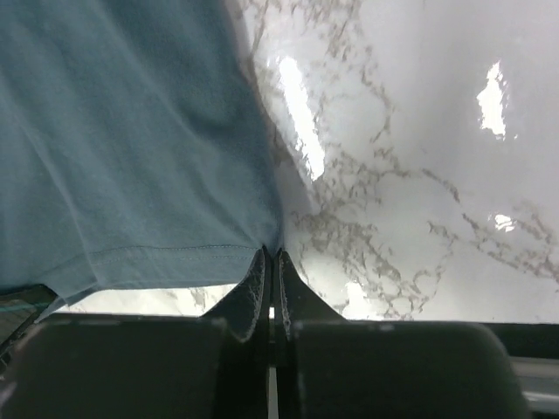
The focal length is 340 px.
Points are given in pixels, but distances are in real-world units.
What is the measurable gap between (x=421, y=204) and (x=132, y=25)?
0.423 ft

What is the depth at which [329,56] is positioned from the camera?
0.375 ft

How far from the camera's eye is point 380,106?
115 millimetres

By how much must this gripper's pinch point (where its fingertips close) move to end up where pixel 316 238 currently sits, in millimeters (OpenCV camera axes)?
(19, -8, 1)

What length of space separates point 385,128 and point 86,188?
0.15 metres

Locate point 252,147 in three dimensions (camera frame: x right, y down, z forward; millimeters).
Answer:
(-10, -25, 138)

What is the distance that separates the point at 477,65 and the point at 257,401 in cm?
10.7

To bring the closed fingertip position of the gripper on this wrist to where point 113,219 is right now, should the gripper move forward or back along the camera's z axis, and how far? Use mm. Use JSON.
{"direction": "forward", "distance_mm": 38}

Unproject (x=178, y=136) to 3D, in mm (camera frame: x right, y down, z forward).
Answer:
(-43, -32, 148)

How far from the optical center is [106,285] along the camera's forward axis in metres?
0.22

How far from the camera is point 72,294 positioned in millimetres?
226

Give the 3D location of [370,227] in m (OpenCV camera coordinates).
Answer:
(0.037, 0.007, 0.138)

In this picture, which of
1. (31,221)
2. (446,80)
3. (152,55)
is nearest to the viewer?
(446,80)

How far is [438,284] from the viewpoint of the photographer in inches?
5.43

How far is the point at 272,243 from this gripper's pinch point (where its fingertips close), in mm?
7

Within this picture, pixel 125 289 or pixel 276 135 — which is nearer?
pixel 276 135

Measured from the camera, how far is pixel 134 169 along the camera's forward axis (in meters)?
0.17

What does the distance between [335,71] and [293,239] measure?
0.07m

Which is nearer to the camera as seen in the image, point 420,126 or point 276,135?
point 420,126

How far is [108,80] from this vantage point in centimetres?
14.9

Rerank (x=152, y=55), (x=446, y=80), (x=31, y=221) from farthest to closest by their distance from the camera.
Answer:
(x=31, y=221), (x=152, y=55), (x=446, y=80)

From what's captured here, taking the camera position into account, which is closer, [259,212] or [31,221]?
[259,212]

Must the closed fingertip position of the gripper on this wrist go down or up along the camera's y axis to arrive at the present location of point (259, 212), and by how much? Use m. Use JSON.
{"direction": "up", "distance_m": 0.020}

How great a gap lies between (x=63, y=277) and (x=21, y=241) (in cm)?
3.4

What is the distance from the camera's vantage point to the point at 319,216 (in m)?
0.14

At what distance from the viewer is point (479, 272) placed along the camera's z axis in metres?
0.13

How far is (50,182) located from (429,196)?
198 mm
